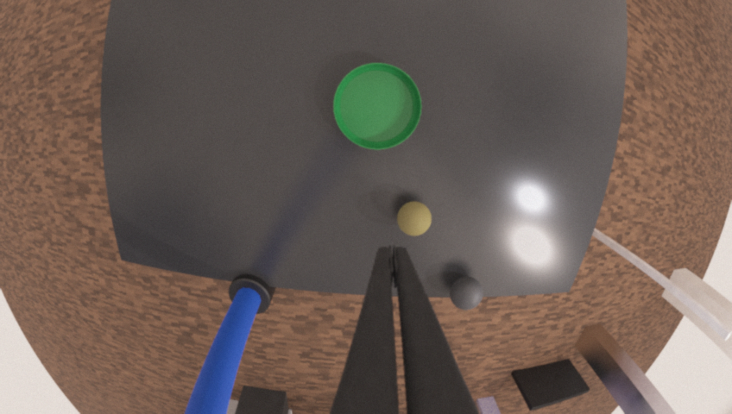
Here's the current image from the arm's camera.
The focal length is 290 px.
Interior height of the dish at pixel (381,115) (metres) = 0.021
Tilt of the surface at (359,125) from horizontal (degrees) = 0
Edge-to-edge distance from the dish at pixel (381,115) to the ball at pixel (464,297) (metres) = 0.285
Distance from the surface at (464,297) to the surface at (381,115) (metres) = 0.356
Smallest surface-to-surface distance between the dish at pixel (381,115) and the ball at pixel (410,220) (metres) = 0.096
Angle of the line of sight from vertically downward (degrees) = 20
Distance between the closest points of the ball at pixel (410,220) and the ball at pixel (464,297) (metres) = 0.137
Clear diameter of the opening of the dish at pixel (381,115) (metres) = 0.129
